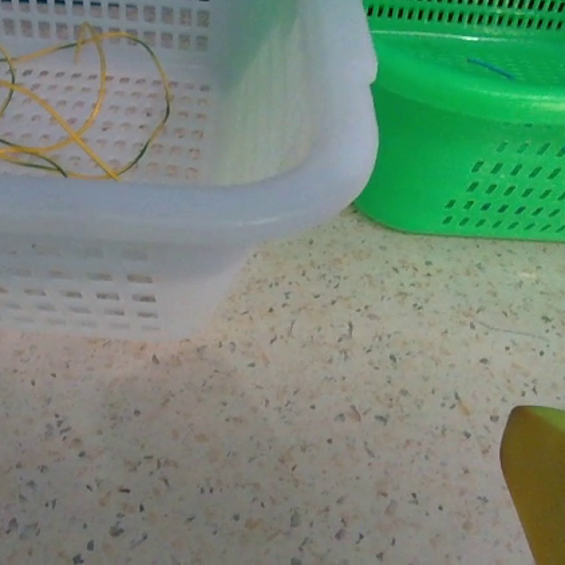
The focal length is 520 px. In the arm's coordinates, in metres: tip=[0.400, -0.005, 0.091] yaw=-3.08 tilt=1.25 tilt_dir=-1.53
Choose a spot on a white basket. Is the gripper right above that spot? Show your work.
White basket: pixel (248, 10)
Where the gripper would land: (217, 554)
Gap right in the picture ≈ 0.003 m
Gap up in the picture ≈ 0.239 m
Picture right, in the arm's axes = (cos(yaw), sin(yaw)) = (cos(-3.08), sin(-3.08)) = (-0.998, -0.062)
Picture up, in the arm's axes = (-sin(yaw), cos(yaw)) = (0.062, -0.998)
Move = gap right · picture right + gap up · picture up = 0.003 · (-0.998, -0.062) + 0.239 · (0.062, -0.998) = (0.012, -0.239) m
Target = tip + move = (0.400, -0.005) + (0.012, -0.239) = (0.412, -0.244) m
Distance to move = √(0.012² + (-0.239)²) = 0.239 m
Lined up (within 0.02 m)? 0.239 ≥ 0.02, so no
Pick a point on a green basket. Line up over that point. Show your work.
Green basket: pixel (518, 30)
Where the gripper would land: (217, 554)
Gap right in the picture ≈ 0.201 m
Gap up in the picture ≈ 0.333 m
Picture right, in the arm's axes = (cos(yaw), sin(yaw)) = (cos(-3.08), sin(-3.08)) = (-0.998, -0.062)
Picture up, in the arm's axes = (-sin(yaw), cos(yaw)) = (0.062, -0.998)
Move = gap right · picture right + gap up · picture up = 0.201 · (-0.998, -0.062) + 0.333 · (0.062, -0.998) = (-0.180, -0.345) m
Target = tip + move = (0.400, -0.005) + (-0.180, -0.345) = (0.220, -0.350) m
Distance to move = √((-0.180)² + (-0.345)²) = 0.389 m
Already lined up (within 0.02 m)? 0.389 ≥ 0.02, so no
